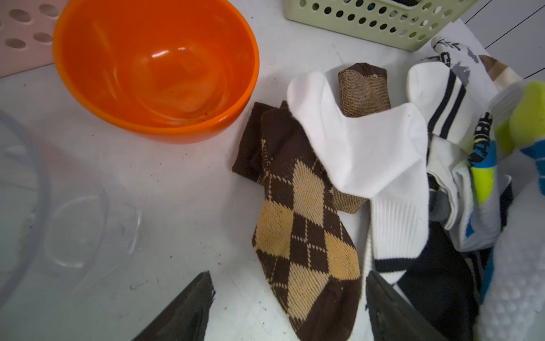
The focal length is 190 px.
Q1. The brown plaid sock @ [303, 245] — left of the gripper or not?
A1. Nope.

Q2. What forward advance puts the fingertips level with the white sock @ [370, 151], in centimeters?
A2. 7.6 centimeters.

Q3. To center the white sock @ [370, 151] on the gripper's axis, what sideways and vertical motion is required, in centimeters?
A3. Right by 6.8 centimeters; up by 3.4 centimeters.

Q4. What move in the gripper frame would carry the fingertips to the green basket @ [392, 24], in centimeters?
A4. Right by 13.1 centimeters; up by 13.1 centimeters; forward by 21.2 centimeters.

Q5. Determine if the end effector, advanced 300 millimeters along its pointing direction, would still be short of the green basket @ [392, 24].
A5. Nope.

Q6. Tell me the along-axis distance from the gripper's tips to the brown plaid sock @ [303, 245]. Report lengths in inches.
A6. 1.4 inches.

